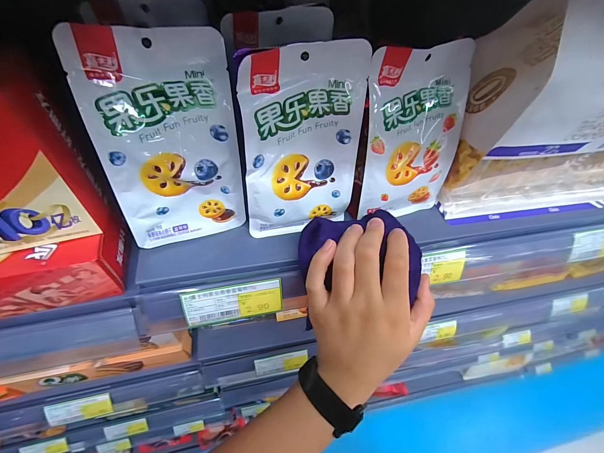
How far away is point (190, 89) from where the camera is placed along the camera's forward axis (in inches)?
7.81

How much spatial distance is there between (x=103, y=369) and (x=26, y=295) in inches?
9.35

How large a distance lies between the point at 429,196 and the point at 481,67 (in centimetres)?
12.3

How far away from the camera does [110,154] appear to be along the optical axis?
198mm

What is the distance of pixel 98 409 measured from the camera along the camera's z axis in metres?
0.43

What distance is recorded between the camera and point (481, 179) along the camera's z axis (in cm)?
30.5

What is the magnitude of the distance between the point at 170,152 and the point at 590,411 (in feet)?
6.78

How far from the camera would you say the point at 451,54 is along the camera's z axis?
0.23 meters

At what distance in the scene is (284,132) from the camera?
0.722ft

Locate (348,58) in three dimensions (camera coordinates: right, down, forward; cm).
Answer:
(3.2, -11.5, 19.8)

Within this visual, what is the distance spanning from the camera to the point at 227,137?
21.8 cm

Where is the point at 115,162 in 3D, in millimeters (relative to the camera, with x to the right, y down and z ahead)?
(-129, -44, 202)

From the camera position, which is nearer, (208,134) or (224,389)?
(208,134)

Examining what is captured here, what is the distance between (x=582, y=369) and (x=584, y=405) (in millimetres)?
160

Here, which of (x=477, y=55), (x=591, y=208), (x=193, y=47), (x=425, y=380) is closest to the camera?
(x=193, y=47)

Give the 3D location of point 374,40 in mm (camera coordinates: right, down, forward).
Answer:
(113, -288, 453)

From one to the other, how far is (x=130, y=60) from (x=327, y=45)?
0.409ft

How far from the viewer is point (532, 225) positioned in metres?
0.32

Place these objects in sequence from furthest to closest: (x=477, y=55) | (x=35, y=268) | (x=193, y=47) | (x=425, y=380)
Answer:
(x=425, y=380) → (x=477, y=55) → (x=35, y=268) → (x=193, y=47)

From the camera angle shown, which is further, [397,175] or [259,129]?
[397,175]

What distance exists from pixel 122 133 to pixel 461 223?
1.052ft

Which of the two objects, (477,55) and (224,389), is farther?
(224,389)

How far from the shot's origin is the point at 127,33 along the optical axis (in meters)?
0.17
